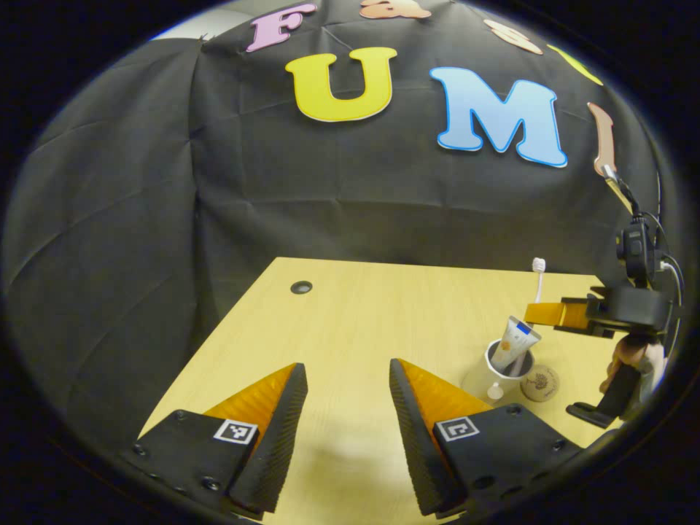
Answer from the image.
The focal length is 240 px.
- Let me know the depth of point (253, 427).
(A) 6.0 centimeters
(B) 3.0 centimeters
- (A) 6.0 centimeters
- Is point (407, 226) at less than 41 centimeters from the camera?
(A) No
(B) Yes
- (A) No
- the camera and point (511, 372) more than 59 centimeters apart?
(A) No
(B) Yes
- (A) No
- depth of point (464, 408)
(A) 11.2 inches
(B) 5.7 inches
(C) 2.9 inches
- (C) 2.9 inches
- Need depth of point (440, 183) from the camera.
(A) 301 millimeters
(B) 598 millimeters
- (B) 598 millimeters
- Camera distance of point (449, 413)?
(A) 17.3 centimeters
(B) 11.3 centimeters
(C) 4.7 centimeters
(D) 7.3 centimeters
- (D) 7.3 centimeters
